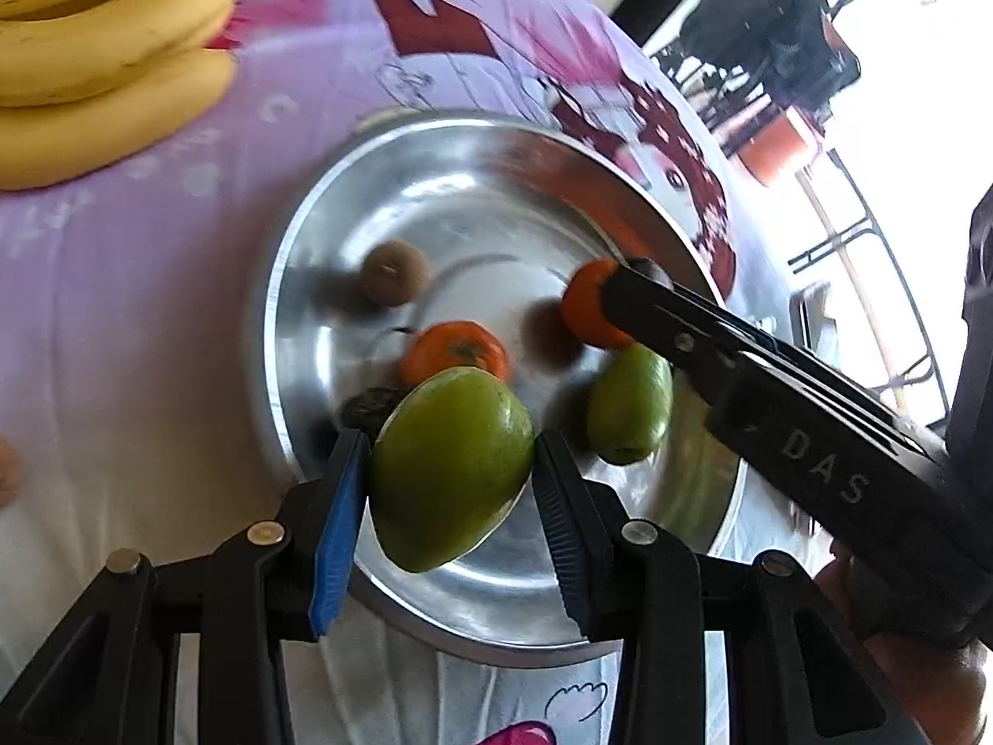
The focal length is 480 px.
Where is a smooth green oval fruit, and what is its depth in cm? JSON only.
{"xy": [450, 468], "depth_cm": 10.5}
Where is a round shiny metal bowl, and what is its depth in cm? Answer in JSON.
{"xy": [306, 220], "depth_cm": 16.0}
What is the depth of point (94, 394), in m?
0.14
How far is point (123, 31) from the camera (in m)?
0.13
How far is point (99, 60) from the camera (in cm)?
13.2
